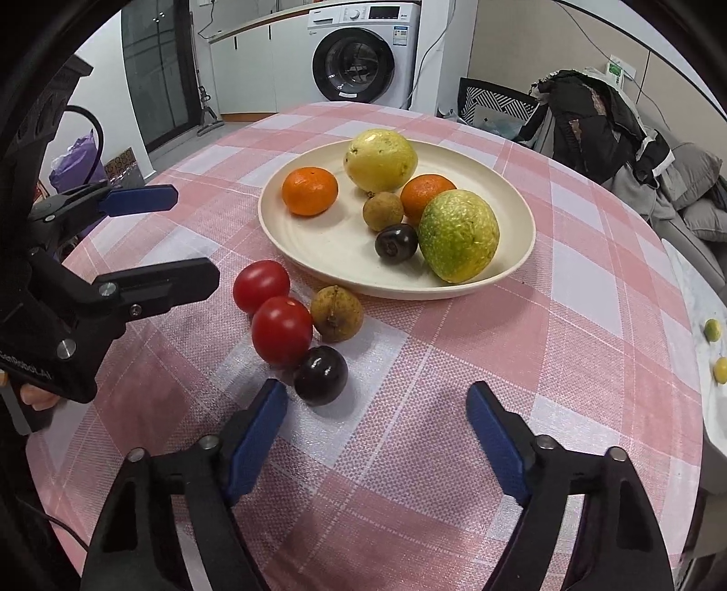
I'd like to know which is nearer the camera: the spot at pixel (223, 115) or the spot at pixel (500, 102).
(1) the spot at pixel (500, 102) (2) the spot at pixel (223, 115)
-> (1) the spot at pixel (500, 102)
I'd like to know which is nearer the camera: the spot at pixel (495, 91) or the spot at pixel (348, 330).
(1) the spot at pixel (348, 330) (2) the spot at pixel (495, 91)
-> (1) the spot at pixel (348, 330)
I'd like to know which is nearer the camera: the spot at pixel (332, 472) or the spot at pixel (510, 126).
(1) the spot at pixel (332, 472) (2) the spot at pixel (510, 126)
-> (1) the spot at pixel (332, 472)
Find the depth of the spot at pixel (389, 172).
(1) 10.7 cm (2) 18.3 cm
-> (2) 18.3 cm
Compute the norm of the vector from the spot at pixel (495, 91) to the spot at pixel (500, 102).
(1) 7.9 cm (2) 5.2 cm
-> (1) 7.9 cm
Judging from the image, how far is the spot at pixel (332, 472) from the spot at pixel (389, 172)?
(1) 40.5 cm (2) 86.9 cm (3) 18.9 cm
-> (3) 18.9 cm
